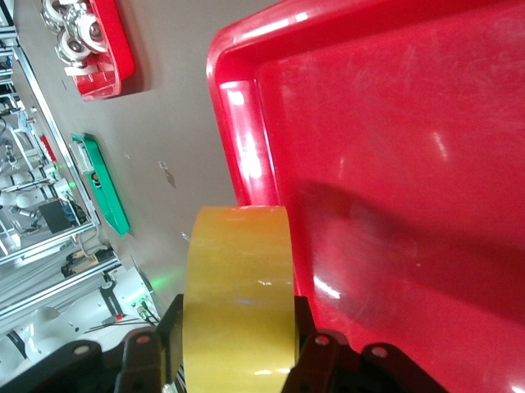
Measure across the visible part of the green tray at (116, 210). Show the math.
Actual size ≈ 32.8 cm
Edge pixels: (82, 137), (123, 237)
Apparent size = sqrt((123 - 82)^2 + (237 - 137)^2) = 108 px
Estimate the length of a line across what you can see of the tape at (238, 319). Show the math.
Actual size ≈ 4.9 cm
Edge pixels: (184, 299), (293, 299)
Apparent size = 293 - 184 = 109 px
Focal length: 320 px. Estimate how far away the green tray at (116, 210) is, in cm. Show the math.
Distance = focal length * actual size / apparent size = 320 * 32.8 / 108 = 97.2 cm
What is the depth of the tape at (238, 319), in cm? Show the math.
Distance = focal length * actual size / apparent size = 320 * 4.9 / 109 = 14.4 cm
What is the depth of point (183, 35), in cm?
29.0
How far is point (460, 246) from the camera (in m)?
0.16
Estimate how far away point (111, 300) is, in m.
1.17
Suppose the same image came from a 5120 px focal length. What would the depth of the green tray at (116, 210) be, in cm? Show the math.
Distance = focal length * actual size / apparent size = 5120 * 32.8 / 108 = 1555.0 cm
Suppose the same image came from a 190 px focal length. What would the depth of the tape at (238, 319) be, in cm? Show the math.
Distance = focal length * actual size / apparent size = 190 * 4.9 / 109 = 8.5 cm
